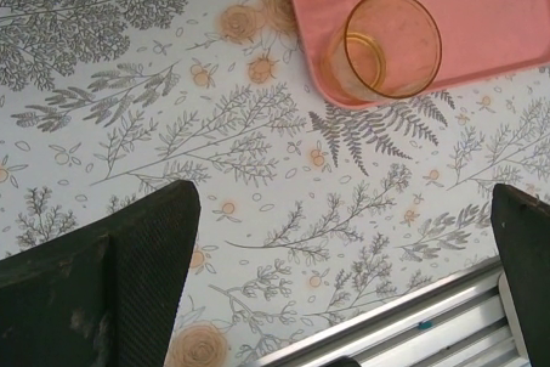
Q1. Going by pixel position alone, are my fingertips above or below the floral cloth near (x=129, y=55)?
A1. below

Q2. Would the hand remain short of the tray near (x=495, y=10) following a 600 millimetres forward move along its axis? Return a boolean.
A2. false

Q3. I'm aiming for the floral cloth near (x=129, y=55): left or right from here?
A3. left

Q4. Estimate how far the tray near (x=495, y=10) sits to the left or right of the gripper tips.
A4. right: 14.4 centimetres

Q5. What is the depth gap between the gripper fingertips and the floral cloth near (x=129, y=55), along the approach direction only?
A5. 17.4 centimetres

